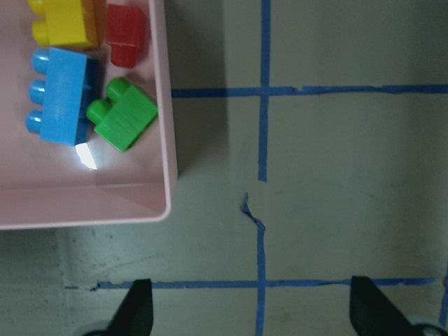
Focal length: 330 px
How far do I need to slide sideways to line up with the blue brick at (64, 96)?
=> Left by 17.6 cm
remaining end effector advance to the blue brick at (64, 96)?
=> About 17.9 cm
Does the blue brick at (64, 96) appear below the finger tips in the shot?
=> No
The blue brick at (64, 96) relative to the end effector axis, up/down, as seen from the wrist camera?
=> Up by 11.3 cm
